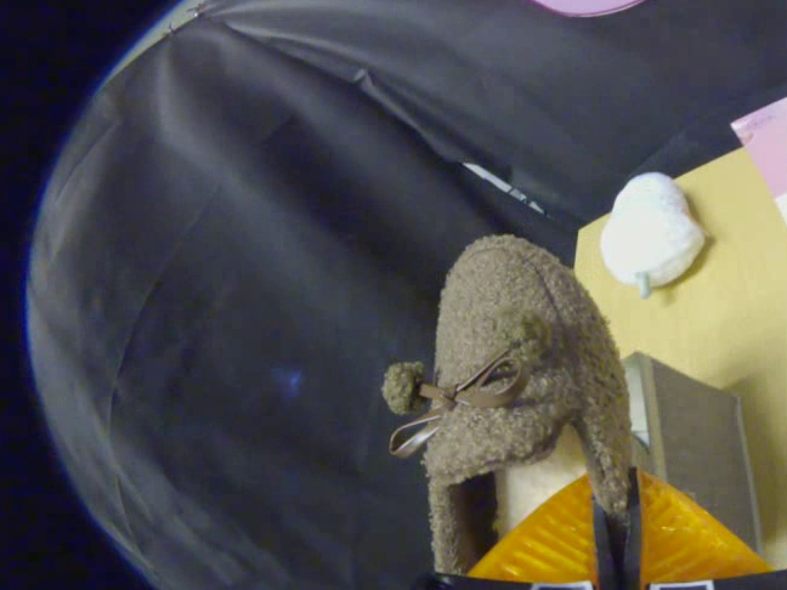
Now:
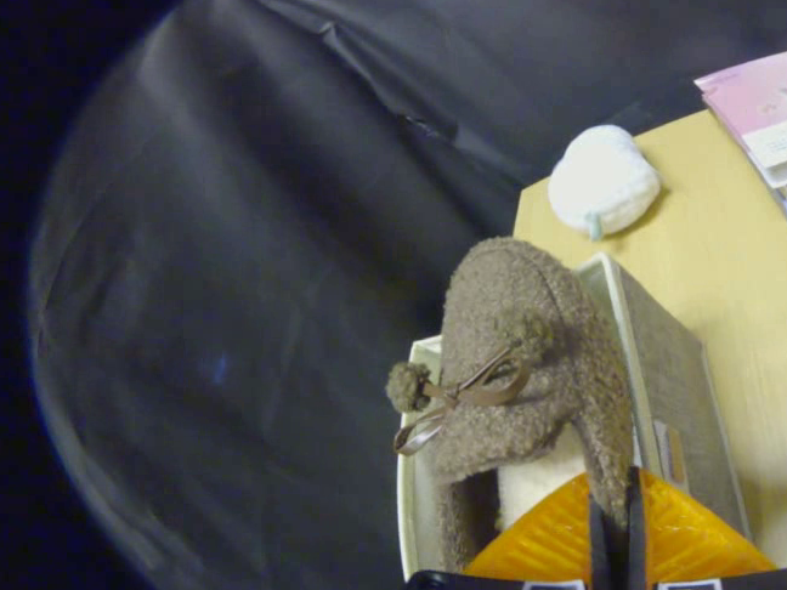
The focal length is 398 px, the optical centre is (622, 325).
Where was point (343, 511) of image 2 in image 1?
[425, 530]
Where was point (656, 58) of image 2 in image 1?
[692, 90]
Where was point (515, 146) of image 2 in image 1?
[569, 184]
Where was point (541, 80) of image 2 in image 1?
[584, 120]
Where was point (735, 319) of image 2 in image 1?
[771, 375]
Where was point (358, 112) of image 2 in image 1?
[410, 163]
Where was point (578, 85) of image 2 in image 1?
[620, 122]
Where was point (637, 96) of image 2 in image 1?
[679, 128]
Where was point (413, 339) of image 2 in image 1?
hidden
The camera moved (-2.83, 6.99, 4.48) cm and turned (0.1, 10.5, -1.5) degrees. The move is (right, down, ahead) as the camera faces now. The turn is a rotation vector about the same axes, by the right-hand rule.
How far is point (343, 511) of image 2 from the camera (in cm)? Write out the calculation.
In image 1: (425, 530)
Lens distortion: too large to triangulate
Estimated depth ≈ 35.6 cm
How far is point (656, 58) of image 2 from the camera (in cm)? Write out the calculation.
In image 1: (692, 90)
Lens distortion: too large to triangulate
Estimated depth ≈ 55.6 cm
